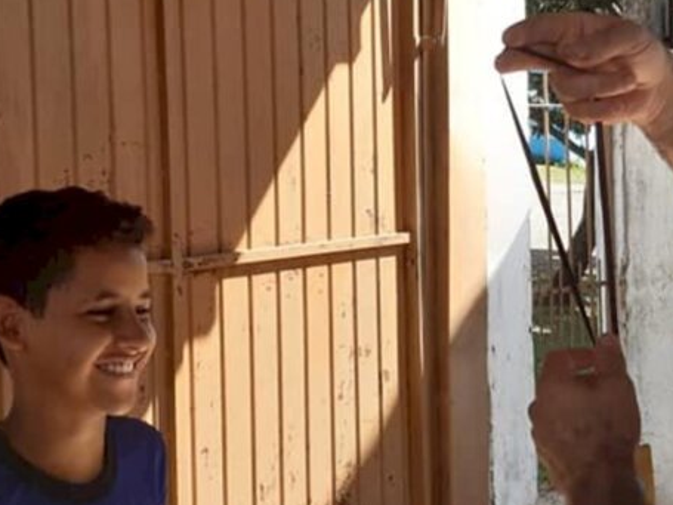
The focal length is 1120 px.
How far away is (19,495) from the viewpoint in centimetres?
173

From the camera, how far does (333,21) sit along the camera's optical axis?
405 centimetres

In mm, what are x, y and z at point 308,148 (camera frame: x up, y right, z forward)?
(367, -100, 3963)

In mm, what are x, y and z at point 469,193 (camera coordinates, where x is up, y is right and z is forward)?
(238, 534, 4495)

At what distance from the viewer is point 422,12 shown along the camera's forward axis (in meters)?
4.31

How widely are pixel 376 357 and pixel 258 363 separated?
1.97 ft

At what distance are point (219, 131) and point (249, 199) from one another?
259mm

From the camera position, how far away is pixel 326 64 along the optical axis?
13.2 feet

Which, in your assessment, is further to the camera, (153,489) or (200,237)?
(200,237)

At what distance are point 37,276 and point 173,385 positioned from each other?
171cm

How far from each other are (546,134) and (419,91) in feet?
2.44

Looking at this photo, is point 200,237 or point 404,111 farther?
point 404,111

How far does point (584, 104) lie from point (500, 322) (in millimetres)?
2891

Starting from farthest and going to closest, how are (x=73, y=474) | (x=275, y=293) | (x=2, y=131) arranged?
(x=275, y=293) > (x=2, y=131) > (x=73, y=474)

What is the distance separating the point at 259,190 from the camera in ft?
12.5

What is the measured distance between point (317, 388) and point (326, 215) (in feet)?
2.05

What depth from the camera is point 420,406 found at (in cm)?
440

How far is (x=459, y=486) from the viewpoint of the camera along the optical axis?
177 inches

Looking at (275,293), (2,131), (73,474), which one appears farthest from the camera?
(275,293)

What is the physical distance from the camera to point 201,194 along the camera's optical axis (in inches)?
143

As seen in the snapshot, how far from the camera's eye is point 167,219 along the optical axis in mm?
3525

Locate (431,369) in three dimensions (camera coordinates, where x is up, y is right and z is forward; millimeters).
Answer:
(-461, 374, 4450)

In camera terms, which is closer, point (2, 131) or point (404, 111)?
point (2, 131)
